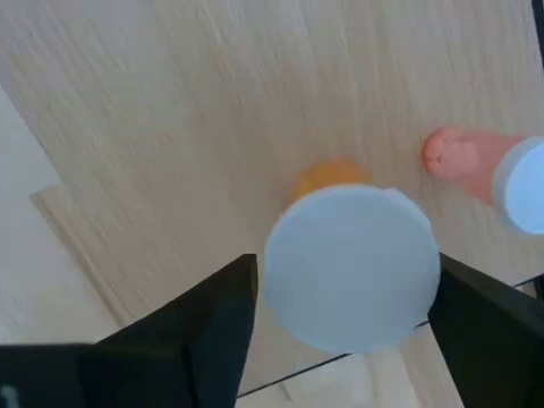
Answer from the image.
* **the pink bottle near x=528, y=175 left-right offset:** Right by 51 mm
